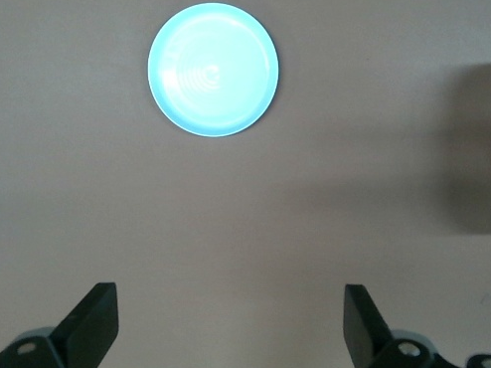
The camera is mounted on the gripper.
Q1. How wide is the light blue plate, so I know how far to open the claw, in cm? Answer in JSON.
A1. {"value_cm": 18.6}

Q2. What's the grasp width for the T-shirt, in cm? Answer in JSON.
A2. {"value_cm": null}

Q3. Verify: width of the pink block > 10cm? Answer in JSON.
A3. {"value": null}

